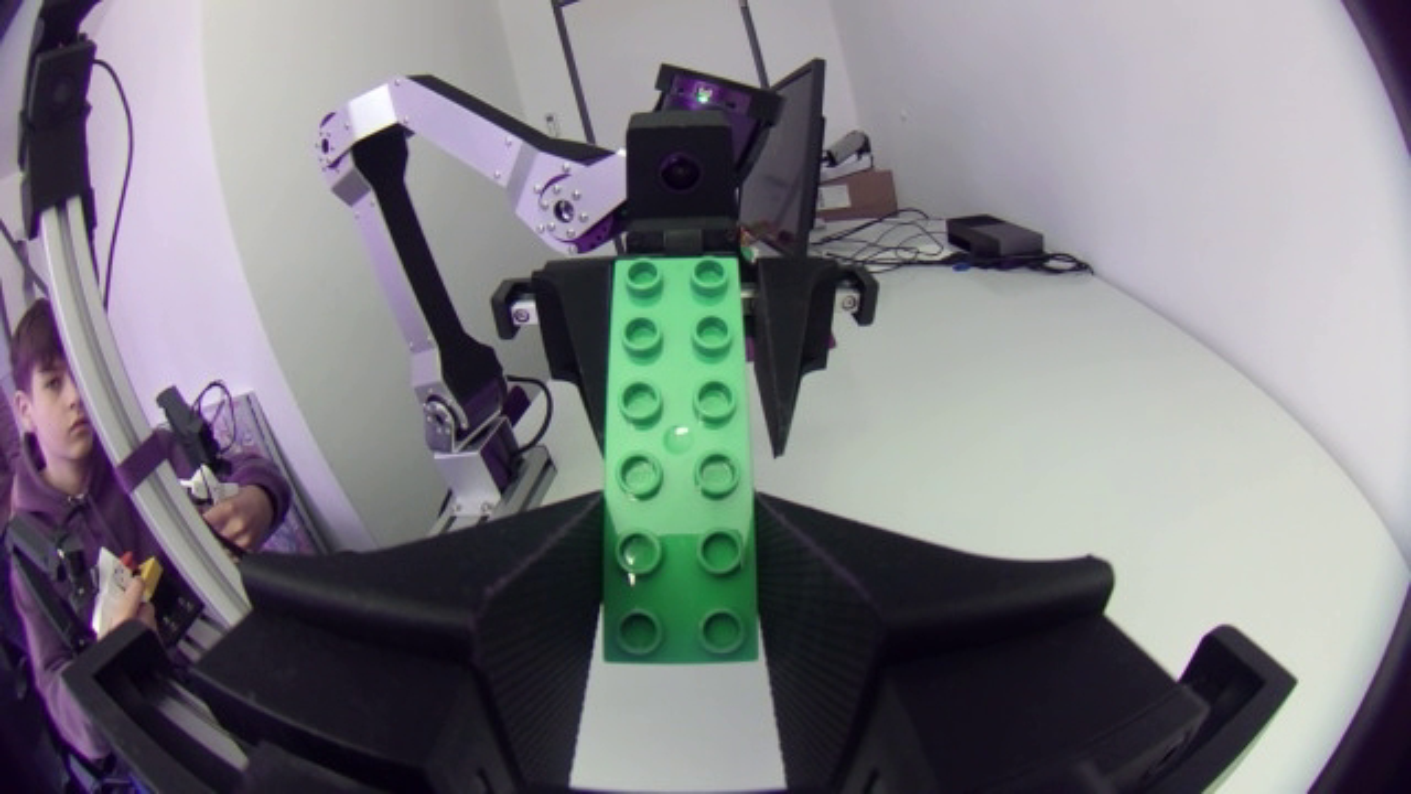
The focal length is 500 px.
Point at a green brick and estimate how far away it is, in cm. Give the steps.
Position in the image: (677, 532)
Edge pixels: (605, 460), (748, 457)
Size in pixels = √((748 − 605)² + (460 − 457)²) = 143 px
Real size ≈ 3.1 cm
Distance = focal length × real size ÷ size in pixels = 500 × 3.1 ÷ 143 = 10.8 cm
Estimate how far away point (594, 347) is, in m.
0.175
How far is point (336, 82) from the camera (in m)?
1.138
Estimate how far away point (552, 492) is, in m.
0.509
